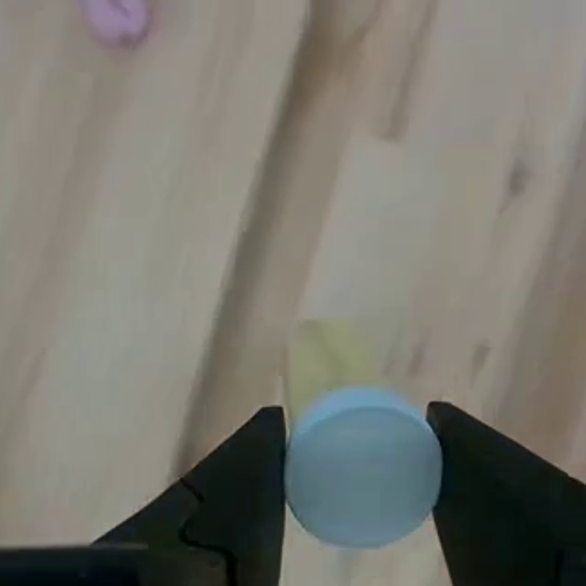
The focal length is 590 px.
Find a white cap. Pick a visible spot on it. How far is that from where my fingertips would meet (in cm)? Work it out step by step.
Where the fingertips would meet: at (353, 433), depth ≈ 11.0 cm
White cap: at (362, 462), depth ≈ 9.2 cm
Ahead = object depth - fingertip depth = 9.2 - 11.0 = -1.8 cm
Right of the fingertips ≈ 0.0 cm
Down from the fingertips ≈ 0.1 cm
Straight-line distance = √(ahead² + right² + down²) = √((-1.8)² + 0.0² + 0.1²) = 1.8 cm
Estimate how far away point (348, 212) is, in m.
0.25
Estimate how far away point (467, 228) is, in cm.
25.0
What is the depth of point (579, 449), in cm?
25.3
